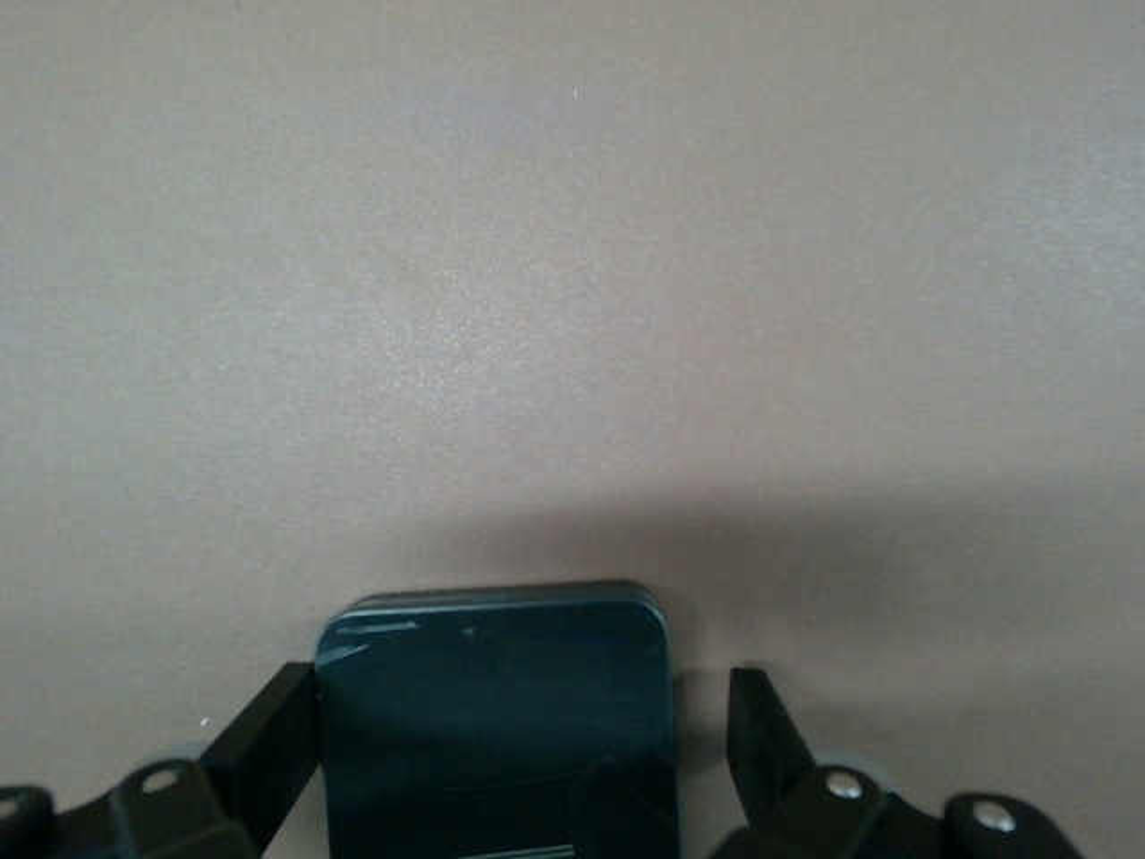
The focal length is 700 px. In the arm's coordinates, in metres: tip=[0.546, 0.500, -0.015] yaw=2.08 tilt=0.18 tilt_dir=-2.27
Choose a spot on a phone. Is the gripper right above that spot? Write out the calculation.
Phone: at (500, 727)
Where the gripper would land: (531, 684)
Error right in the image: about -0.003 m
Error up in the image: about -0.002 m
Image right, in the arm's axes = (cos(yaw), sin(yaw)) = (cos(2.08), sin(2.08)) = (-0.487, 0.873)
Image up, in the arm's axes = (-sin(yaw), cos(yaw)) = (-0.873, -0.487)
Move = error right * image right + error up * image up = -0.003 * (-0.487, 0.873) + (-0.002) * (-0.873, -0.487) = (0.003, -0.002) m
Goal = tip + move = (0.546, 0.500) + (0.003, -0.002) = (0.549, 0.498) m
Distance to move = sqrt(0.003^2 + (-0.002)^2) = 0.004 m
Lined up (within 0.02 m)? 0.004 < 0.02, so yes
